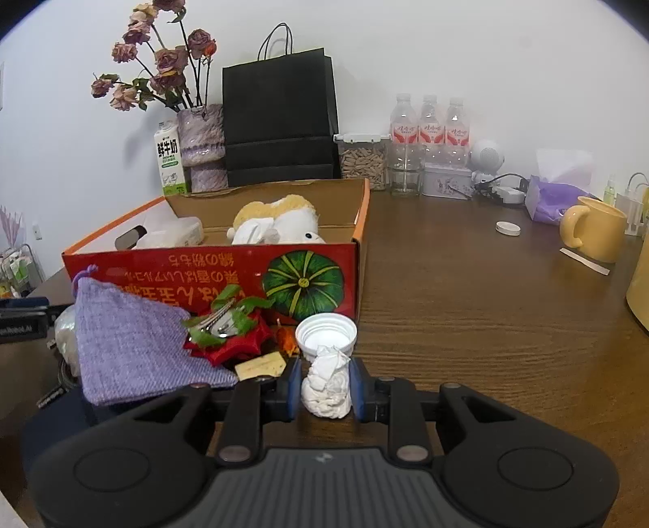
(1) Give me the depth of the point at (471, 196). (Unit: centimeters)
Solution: Approximately 55.8 centimeters.
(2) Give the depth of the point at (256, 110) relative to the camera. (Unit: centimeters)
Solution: Depth: 57.1 centimeters.
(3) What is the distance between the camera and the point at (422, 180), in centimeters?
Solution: I'd estimate 57.5 centimeters.
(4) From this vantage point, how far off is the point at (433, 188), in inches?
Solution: It's 22.6 inches away.
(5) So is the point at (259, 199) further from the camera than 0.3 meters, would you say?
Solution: Yep
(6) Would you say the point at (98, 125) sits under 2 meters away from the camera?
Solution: Yep
